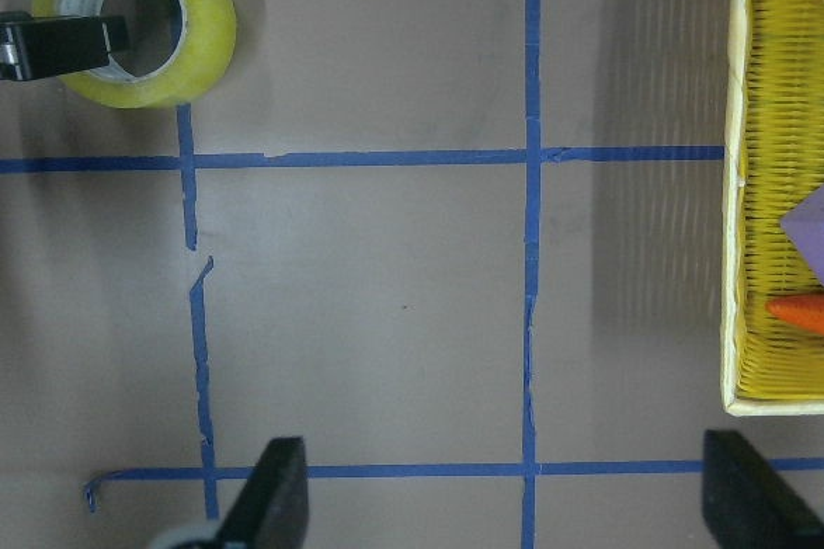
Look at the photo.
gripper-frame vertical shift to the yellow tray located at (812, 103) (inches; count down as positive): -4.1
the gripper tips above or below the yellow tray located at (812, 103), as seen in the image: below
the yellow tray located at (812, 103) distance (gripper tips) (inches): 15.5
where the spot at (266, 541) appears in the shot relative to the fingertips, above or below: below
